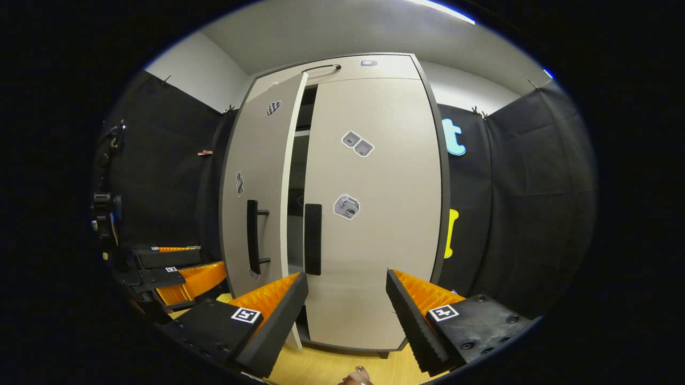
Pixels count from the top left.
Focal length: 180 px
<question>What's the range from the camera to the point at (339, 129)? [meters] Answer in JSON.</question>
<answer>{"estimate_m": 0.297}</answer>
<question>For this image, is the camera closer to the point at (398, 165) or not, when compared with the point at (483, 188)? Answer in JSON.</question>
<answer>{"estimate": true}</answer>
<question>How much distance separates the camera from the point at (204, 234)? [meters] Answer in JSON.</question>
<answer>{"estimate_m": 0.852}</answer>
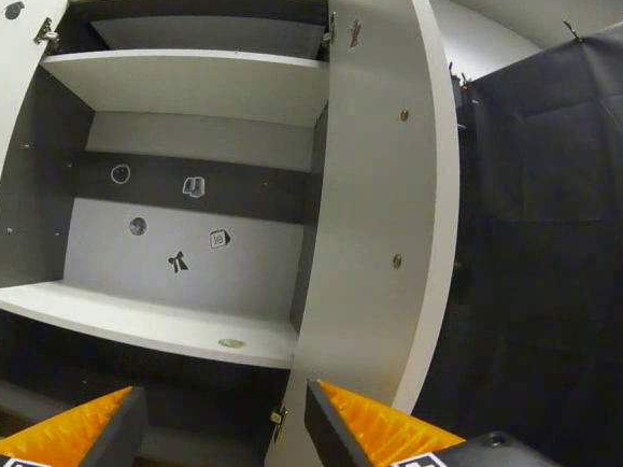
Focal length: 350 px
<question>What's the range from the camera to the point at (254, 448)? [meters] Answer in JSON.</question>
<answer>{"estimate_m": 0.484}</answer>
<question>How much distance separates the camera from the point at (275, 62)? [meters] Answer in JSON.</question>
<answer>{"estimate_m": 0.447}</answer>
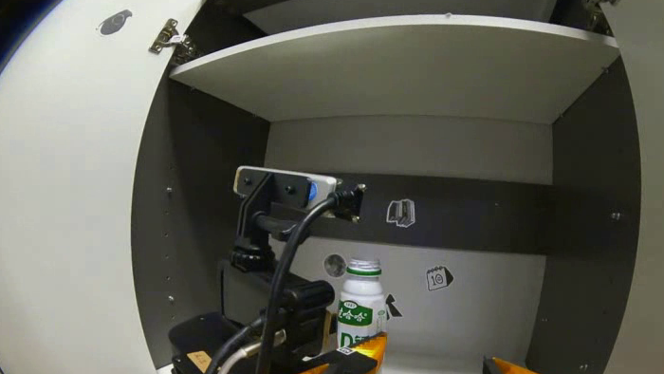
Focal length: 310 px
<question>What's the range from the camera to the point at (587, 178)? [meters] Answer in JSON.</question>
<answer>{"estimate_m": 0.231}</answer>
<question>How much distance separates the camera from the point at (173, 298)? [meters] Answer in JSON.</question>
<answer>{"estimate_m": 0.355}</answer>
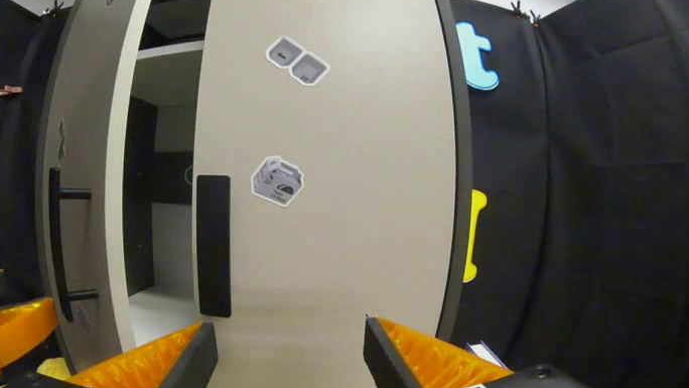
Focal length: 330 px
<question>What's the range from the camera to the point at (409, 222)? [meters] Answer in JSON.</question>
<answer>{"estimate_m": 0.285}</answer>
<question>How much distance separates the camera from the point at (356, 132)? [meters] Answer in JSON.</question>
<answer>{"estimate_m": 0.277}</answer>
